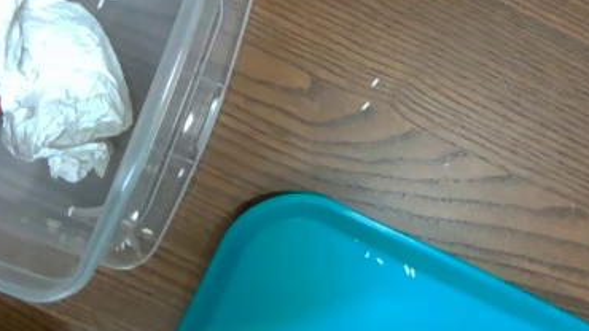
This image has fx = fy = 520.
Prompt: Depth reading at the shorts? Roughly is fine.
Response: can't see any shorts

